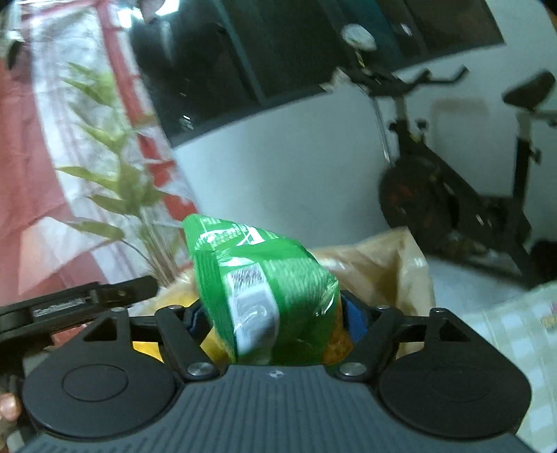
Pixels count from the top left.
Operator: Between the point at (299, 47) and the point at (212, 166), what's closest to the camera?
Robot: The point at (212, 166) sits closer.
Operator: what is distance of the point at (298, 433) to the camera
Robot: I'd estimate 0.036 m.
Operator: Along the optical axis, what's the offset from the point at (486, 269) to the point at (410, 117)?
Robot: My estimate is 0.179 m.
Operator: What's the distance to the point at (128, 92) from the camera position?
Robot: About 0.637 m from the camera.
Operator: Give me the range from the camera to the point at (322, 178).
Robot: It's about 1.294 m away.
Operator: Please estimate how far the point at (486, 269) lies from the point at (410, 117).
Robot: roughly 0.859 m
